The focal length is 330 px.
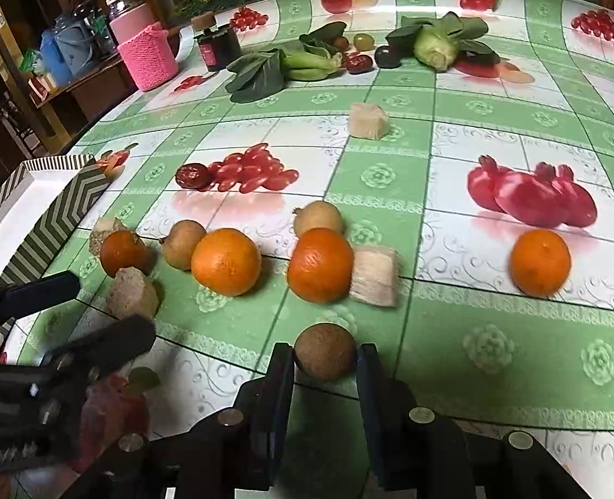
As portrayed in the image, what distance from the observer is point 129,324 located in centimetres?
12.2

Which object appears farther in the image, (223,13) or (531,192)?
(223,13)

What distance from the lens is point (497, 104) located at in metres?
0.23

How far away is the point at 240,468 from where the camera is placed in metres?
0.06

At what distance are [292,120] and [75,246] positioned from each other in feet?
0.70

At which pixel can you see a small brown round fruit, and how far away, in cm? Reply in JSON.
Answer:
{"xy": [325, 351], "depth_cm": 11.2}

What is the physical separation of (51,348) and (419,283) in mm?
234

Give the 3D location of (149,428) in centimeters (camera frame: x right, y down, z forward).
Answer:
(-7.5, 8.2, 12.7)

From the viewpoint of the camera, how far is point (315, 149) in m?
0.23

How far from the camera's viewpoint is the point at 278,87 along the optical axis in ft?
1.00

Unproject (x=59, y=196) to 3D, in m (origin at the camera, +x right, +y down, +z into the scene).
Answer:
(-0.216, -0.049, 0.229)

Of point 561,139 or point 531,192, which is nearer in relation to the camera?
point 531,192

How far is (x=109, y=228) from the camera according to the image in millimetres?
198

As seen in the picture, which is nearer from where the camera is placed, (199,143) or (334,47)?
(199,143)

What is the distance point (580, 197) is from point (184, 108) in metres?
0.39

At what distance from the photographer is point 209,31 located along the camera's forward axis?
1.272ft

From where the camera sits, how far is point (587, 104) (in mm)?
216

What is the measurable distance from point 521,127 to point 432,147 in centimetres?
8.3
